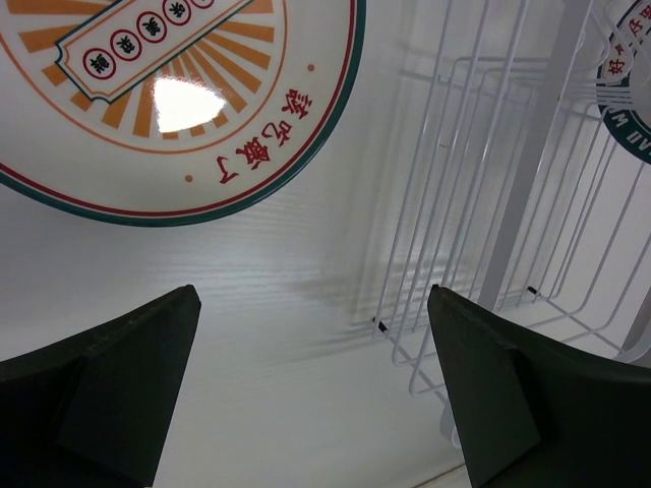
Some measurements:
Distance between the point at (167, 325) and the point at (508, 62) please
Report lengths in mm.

202 millimeters.

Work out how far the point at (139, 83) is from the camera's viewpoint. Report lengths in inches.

7 inches.

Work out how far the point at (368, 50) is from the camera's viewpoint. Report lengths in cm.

24 centimeters.

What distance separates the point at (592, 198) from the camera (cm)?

46 centimeters.

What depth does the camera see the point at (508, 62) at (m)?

0.20 meters.

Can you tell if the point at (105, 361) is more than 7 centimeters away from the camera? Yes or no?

Yes.

